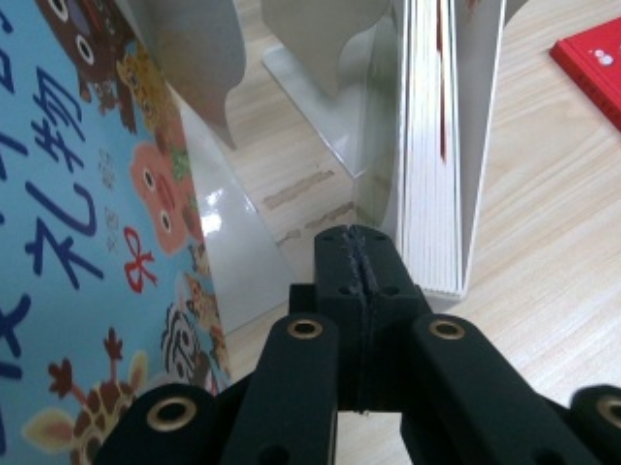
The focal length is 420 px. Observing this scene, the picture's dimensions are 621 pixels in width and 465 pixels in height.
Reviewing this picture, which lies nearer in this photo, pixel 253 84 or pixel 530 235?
pixel 530 235

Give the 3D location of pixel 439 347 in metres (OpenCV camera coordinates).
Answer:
(0.020, 0.018, 0.066)

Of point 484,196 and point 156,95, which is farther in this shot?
point 484,196

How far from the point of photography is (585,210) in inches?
9.65

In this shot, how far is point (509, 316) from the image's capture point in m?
0.219

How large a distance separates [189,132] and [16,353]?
0.638ft

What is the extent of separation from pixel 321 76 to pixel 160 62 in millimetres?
91

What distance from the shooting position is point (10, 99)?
0.313 ft

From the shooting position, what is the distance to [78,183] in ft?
0.376

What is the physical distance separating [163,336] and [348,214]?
12.9cm

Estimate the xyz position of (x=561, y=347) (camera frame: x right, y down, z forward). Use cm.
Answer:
(12.9, 5.9, 21.3)

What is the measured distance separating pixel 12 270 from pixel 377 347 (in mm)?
72

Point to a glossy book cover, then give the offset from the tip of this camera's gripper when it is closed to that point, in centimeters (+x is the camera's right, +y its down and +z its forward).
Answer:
(18, 194), offset (-7.2, -1.6, -2.4)

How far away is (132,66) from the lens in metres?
0.189

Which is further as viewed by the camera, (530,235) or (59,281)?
(530,235)

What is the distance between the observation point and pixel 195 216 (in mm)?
221

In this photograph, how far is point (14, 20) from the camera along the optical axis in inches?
4.19

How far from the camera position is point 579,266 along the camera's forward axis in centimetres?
23.1
